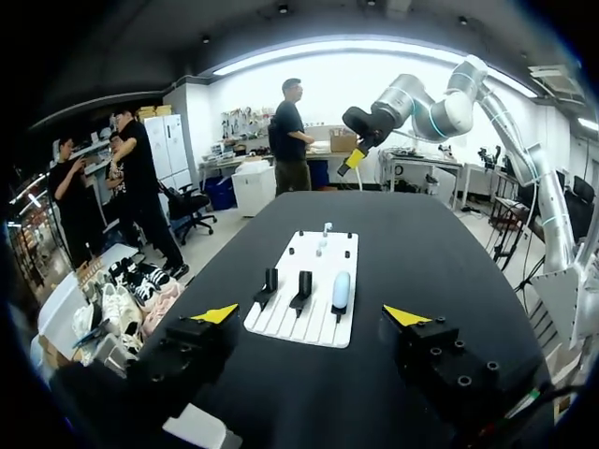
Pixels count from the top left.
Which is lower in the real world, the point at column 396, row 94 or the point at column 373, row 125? The point at column 373, row 125
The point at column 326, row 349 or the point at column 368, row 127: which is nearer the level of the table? The point at column 326, row 349
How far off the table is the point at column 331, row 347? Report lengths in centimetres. Approx. 0.0 centimetres
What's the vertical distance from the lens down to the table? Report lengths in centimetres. Approx. 24.9 centimetres
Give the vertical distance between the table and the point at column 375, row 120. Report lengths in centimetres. Approx. 28.0 centimetres
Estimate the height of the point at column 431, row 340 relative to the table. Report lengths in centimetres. Approx. 18.2 centimetres
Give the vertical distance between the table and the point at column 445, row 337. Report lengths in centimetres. Approx. 18.2 centimetres
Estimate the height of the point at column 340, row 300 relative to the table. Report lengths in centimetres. Approx. 4.5 centimetres
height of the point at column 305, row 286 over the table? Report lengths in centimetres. Approx. 3.4 centimetres
